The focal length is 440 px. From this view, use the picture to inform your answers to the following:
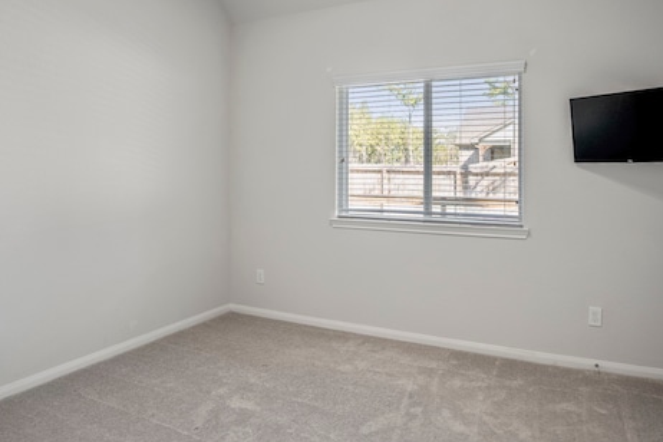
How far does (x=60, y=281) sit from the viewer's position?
3016mm

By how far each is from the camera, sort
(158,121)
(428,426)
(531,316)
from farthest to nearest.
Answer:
(158,121) → (531,316) → (428,426)

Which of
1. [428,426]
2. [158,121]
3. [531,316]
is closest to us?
[428,426]

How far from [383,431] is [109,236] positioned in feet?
7.53

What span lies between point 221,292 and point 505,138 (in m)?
2.85

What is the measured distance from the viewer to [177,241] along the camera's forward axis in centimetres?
378

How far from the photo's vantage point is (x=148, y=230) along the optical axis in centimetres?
355

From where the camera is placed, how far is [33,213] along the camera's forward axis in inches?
112

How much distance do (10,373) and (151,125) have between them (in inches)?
71.5

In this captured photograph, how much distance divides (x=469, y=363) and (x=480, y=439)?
89 centimetres

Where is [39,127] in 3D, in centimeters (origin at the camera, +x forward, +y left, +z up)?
(284, 174, 58)

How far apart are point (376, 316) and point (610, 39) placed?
2.58m

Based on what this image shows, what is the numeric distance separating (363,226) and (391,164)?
0.55 meters

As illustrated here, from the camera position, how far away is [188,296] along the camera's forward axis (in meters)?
3.92

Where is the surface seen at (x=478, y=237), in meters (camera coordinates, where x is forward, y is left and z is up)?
(3.11, -1.08, -0.12)

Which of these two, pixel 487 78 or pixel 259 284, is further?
pixel 259 284

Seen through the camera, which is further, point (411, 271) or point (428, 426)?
point (411, 271)

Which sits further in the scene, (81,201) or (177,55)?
(177,55)

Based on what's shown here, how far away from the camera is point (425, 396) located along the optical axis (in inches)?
101

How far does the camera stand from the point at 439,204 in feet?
11.0

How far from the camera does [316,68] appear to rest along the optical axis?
3.68 meters

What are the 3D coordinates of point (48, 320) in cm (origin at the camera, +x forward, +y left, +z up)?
(297, 174, -61)

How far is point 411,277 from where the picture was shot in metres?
3.39
